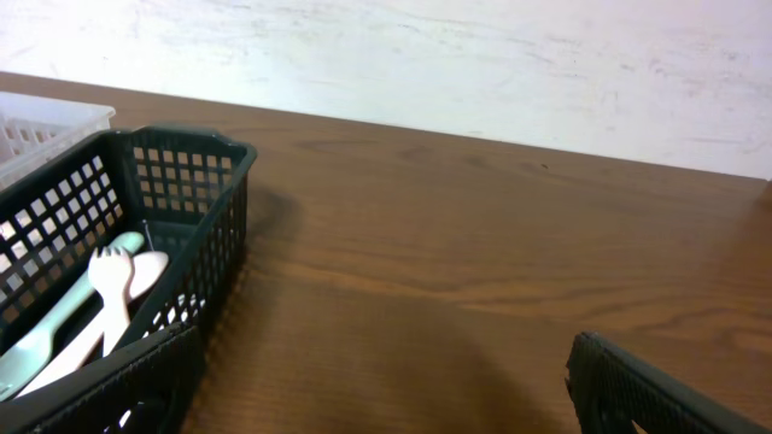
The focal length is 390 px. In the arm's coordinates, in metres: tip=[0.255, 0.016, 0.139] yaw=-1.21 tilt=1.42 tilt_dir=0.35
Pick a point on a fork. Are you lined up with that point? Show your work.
Fork: pixel (111, 265)
Where the gripper would land if it went straight down: below the image
Offset right in the image ≈ -0.191 m
Offset up in the image ≈ 0.152 m
Image right, in the arm's axes = (cos(yaw), sin(yaw)) = (cos(-1.21), sin(-1.21)) = (0.353, -0.936)
Image up, in the arm's axes = (-sin(yaw), cos(yaw)) = (0.936, 0.353)
Move = offset right × image right + offset up × image up = -0.191 × (0.353, -0.936) + 0.152 × (0.936, 0.353) = (0.075, 0.232) m
Goal = tip + move = (0.255, 0.016) + (0.075, 0.232) = (0.330, 0.248) m
Length of the move = √(0.075² + 0.232²) = 0.244 m
Lined up (within 0.02 m)? 0.244 ≥ 0.02, so no
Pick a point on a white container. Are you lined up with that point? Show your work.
White container: pixel (46, 124)
Where the gripper would land if it went straight down: below the image
Offset right in the image ≈ -0.286 m
Offset up in the image ≈ 0.258 m
Image right, in the arm's axes = (cos(yaw), sin(yaw)) = (cos(-1.21), sin(-1.21)) = (0.353, -0.936)
Image up, in the arm's axes = (-sin(yaw), cos(yaw)) = (0.936, 0.353)
Move = offset right × image right + offset up × image up = -0.286 × (0.353, -0.936) + 0.258 × (0.936, 0.353) = (0.141, 0.359) m
Goal = tip + move = (0.255, 0.016) + (0.141, 0.359) = (0.396, 0.375) m
Length of the move = √(0.141² + 0.359²) = 0.386 m
Lined up (within 0.02 m)? 0.386 ≥ 0.02, so no
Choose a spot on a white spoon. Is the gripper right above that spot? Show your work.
White spoon: pixel (151, 261)
Where the gripper would land if it went straight down: below the image
Offset right in the image ≈ -0.174 m
Offset up in the image ≈ 0.171 m
Image right, in the arm's axes = (cos(yaw), sin(yaw)) = (cos(-1.21), sin(-1.21)) = (0.353, -0.936)
Image up, in the arm's axes = (-sin(yaw), cos(yaw)) = (0.936, 0.353)
Move = offset right × image right + offset up × image up = -0.174 × (0.353, -0.936) + 0.171 × (0.936, 0.353) = (0.099, 0.223) m
Goal = tip + move = (0.255, 0.016) + (0.099, 0.223) = (0.354, 0.239) m
Length of the move = √(0.099² + 0.223²) = 0.244 m
Lined up (within 0.02 m)? 0.244 ≥ 0.02, so no
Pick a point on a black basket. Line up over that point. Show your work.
Black basket: pixel (151, 181)
Where the gripper would land if it went straight down: below the image
Offset right in the image ≈ -0.194 m
Offset up in the image ≈ 0.231 m
Image right, in the arm's axes = (cos(yaw), sin(yaw)) = (cos(-1.21), sin(-1.21)) = (0.353, -0.936)
Image up, in the arm's axes = (-sin(yaw), cos(yaw)) = (0.936, 0.353)
Move = offset right × image right + offset up × image up = -0.194 × (0.353, -0.936) + 0.231 × (0.936, 0.353) = (0.148, 0.263) m
Goal = tip + move = (0.255, 0.016) + (0.148, 0.263) = (0.403, 0.279) m
Length of the move = √(0.148² + 0.263²) = 0.302 m
Lined up to begin with (within 0.02 m)? 0.302 ≥ 0.02, so no
